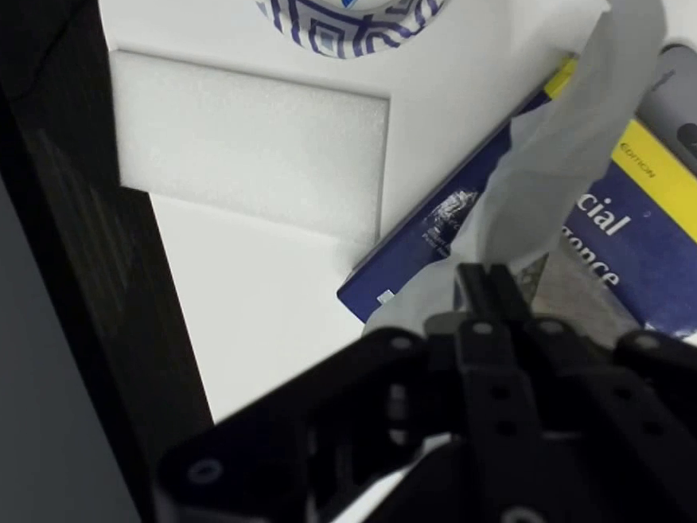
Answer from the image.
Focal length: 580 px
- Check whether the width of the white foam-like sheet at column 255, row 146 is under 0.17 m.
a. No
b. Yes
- b
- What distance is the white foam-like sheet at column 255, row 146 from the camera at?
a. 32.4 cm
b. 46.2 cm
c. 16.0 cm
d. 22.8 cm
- b
